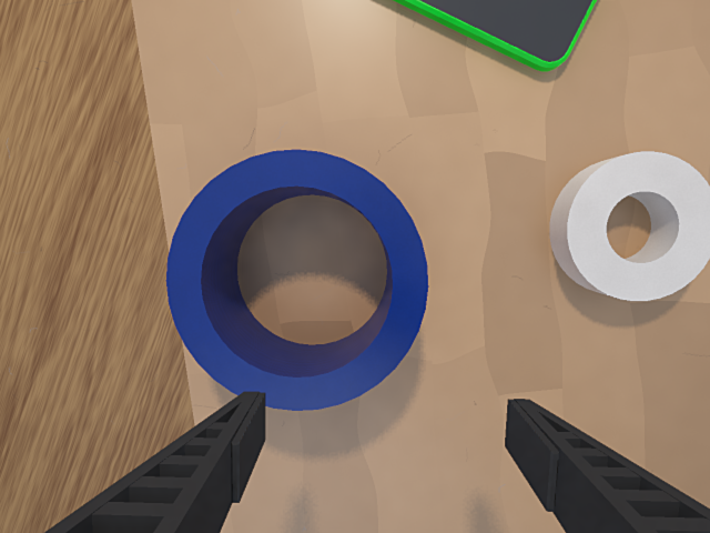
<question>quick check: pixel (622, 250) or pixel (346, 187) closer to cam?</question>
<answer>Pixel (346, 187) is nearer.</answer>
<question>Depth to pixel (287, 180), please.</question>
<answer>Roughly 16.6 centimetres from the viewpoint.</answer>
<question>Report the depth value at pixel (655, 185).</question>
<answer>Depth: 19.1 centimetres.</answer>
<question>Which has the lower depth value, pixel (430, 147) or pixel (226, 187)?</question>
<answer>That would be pixel (226, 187).</answer>
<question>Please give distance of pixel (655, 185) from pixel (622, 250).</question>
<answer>Approximately 3.5 centimetres.</answer>
